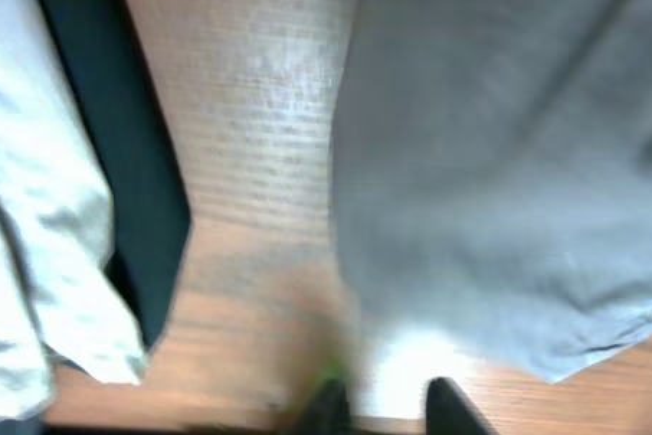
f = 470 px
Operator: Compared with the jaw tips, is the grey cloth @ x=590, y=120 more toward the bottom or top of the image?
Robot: top
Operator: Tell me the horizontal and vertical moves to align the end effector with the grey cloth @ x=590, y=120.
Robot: right by 80 mm; up by 32 mm
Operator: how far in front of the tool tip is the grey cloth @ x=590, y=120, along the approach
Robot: 113 mm
